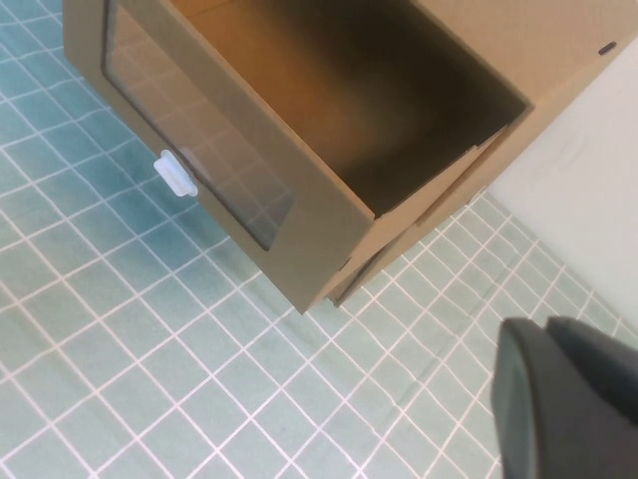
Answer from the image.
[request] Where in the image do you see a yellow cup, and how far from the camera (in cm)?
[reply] I'd need a view that shows the yellow cup, and this one doesn't.
[request] How far from the camera would you say pixel 561,49 is? Tell me briefly.
[reply] Maybe 47.1 cm.
[request] How far is pixel 286,163 from where the picture was taken? Tell me briefly.
[reply] Looks like 35.0 cm.
[request] Give a pixel on the box, and its distance along the optical axis in cm.
[reply] 330,121, 55.1 cm
